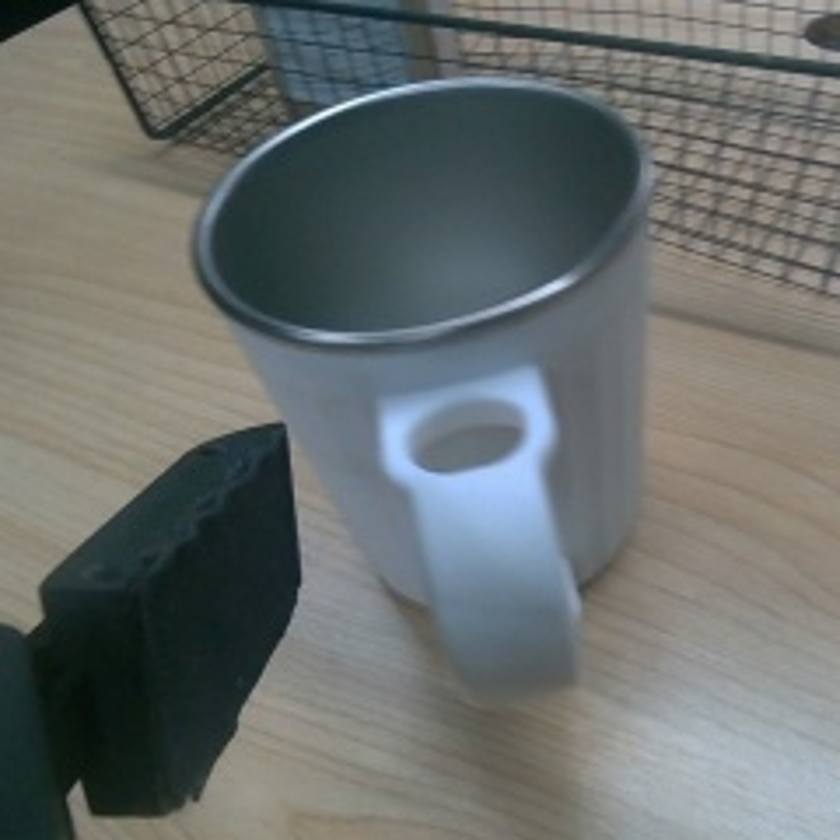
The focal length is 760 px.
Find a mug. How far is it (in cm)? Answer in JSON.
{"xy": [463, 330], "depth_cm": 11.3}
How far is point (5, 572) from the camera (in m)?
0.223
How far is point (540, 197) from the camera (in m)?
0.177
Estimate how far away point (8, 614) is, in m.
0.212
